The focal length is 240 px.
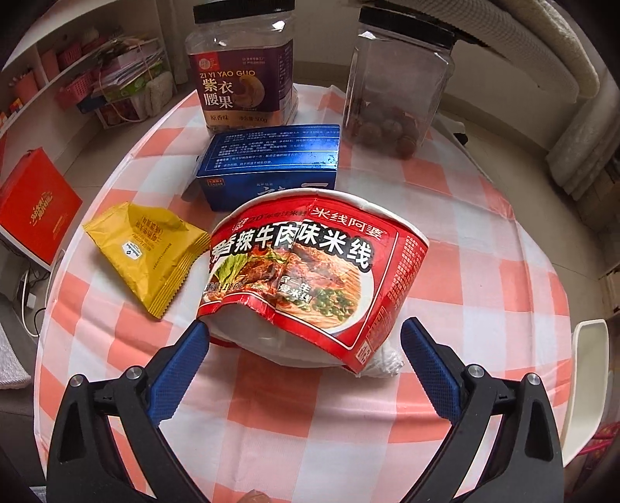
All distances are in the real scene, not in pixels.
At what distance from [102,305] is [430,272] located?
0.282 meters

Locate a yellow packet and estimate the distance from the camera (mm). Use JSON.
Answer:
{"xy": [147, 252], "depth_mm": 167}

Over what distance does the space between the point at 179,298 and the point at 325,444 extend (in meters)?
0.145

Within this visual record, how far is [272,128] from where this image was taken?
176 millimetres

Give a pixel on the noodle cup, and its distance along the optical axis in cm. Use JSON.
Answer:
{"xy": [310, 271], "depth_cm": 10.2}

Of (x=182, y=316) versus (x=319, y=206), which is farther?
(x=182, y=316)

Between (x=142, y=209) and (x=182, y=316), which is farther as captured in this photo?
(x=142, y=209)

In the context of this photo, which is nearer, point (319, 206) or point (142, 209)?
point (319, 206)

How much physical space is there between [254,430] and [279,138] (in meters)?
0.210

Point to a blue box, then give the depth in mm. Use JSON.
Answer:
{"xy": [271, 163], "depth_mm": 160}

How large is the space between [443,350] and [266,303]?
0.243ft

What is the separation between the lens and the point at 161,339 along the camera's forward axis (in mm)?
144

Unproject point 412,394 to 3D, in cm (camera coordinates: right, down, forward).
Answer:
(7.5, 9.7, 13.3)

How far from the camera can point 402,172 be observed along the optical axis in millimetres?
222

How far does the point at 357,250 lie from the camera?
110 mm

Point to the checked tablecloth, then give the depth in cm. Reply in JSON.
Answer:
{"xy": [484, 271], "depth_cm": 17.7}

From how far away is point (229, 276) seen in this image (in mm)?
112

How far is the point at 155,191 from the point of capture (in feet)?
0.674

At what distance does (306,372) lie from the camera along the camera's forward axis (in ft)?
0.464

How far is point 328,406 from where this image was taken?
13.1 centimetres

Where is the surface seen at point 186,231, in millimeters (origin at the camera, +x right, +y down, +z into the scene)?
(-92, -19, 168)
